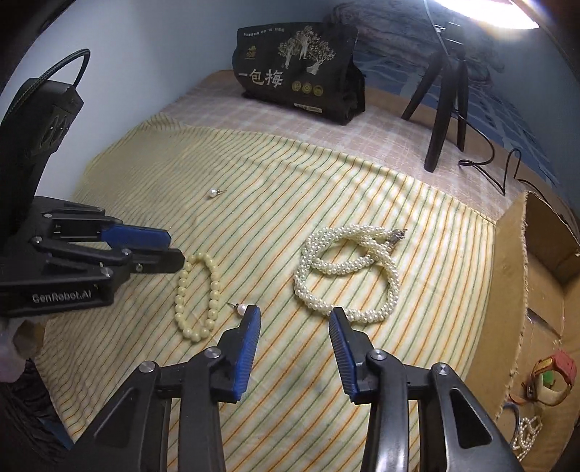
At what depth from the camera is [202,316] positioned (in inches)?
6.15

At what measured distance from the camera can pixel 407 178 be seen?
0.650 ft

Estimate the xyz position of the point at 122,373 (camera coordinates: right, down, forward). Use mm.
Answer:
(-151, 107, 134)

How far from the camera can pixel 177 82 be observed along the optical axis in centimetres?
36.9

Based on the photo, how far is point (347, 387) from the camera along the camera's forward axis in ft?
0.224

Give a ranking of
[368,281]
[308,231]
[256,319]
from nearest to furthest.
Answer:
[256,319], [368,281], [308,231]

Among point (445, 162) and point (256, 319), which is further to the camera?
point (445, 162)

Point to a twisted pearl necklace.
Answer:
(348,269)

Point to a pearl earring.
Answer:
(242, 309)

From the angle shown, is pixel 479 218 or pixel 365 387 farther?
pixel 479 218

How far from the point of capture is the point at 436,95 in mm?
388

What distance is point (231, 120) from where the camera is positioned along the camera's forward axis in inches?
11.45

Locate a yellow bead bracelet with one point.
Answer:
(198, 294)

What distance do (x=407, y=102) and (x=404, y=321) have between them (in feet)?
1.313

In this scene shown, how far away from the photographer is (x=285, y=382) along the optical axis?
13.0cm

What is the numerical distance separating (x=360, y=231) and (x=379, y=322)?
0.072 meters

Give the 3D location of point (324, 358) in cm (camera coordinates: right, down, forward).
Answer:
(2.2, 7.0, 13.5)

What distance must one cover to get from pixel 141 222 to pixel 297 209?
0.573ft

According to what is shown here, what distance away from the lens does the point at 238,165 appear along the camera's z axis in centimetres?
23.2

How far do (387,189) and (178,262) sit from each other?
194 mm
